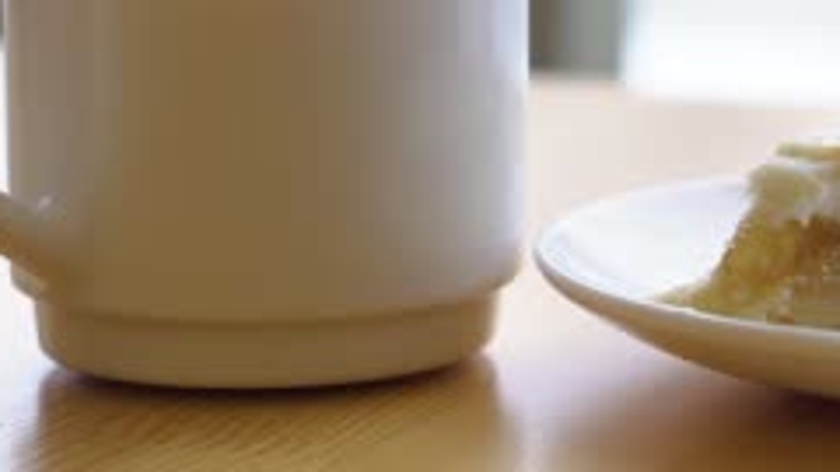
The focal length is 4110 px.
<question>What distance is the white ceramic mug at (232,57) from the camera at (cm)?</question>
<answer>Close to 61 cm.</answer>
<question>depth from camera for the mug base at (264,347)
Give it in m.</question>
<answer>It's 0.62 m away.</answer>
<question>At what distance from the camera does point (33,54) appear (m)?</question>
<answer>That's 0.63 m.</answer>
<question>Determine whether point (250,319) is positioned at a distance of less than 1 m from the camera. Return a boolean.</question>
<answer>True</answer>
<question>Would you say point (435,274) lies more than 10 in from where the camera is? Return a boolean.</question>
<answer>True</answer>
